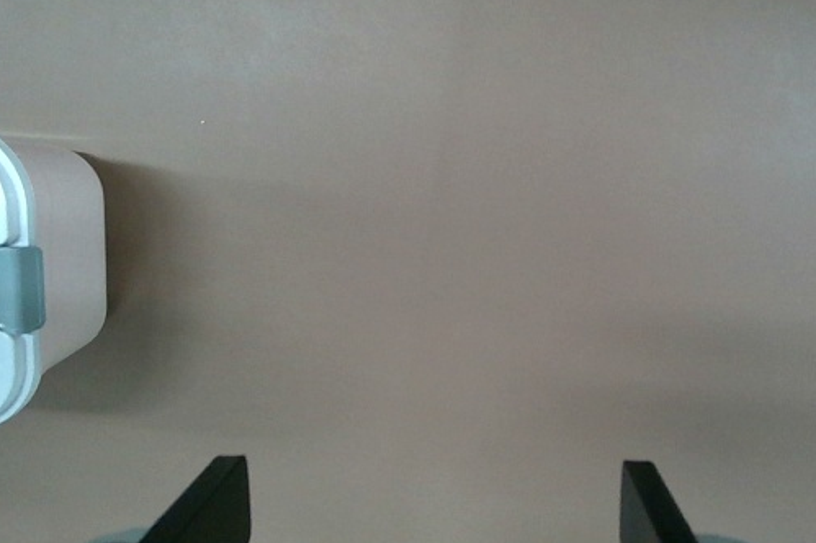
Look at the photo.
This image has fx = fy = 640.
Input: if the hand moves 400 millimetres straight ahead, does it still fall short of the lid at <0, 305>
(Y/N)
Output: N
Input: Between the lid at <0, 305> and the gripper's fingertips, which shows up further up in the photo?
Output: the lid at <0, 305>
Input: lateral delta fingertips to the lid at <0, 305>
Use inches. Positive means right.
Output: -12.9
